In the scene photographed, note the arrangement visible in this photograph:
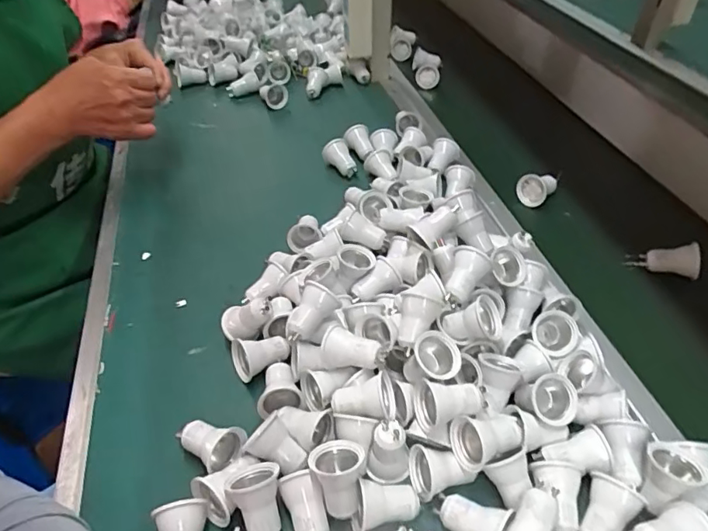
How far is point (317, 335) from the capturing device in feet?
1.328

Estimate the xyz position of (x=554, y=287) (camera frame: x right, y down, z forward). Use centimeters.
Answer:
(17.2, 1.9, 44.7)

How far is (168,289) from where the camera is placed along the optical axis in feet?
1.616

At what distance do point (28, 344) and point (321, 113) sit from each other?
1.625 ft

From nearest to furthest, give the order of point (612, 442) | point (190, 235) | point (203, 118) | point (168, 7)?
point (612, 442) → point (190, 235) → point (203, 118) → point (168, 7)

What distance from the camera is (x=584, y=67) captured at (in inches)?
28.68

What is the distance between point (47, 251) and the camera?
600 mm

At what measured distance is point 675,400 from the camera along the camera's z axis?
535 mm

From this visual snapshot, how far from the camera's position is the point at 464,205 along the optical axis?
1.565 ft

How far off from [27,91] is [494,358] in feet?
1.628

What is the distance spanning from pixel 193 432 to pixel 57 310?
1.095ft

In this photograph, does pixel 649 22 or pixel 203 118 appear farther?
pixel 649 22

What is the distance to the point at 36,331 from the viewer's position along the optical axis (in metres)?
0.581

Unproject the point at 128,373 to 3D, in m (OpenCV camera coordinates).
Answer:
(-0.183, 0.088, 0.422)

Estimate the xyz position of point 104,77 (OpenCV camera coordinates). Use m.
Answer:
(-0.245, -0.185, 0.511)

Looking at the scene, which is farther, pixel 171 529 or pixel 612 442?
pixel 612 442

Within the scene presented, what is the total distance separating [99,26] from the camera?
107.8 cm

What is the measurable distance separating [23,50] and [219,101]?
0.964 ft

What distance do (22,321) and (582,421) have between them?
1.873 ft

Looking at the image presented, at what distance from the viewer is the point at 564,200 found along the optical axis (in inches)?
23.40

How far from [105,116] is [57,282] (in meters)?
0.211

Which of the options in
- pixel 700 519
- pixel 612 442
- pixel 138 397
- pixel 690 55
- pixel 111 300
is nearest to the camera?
pixel 700 519
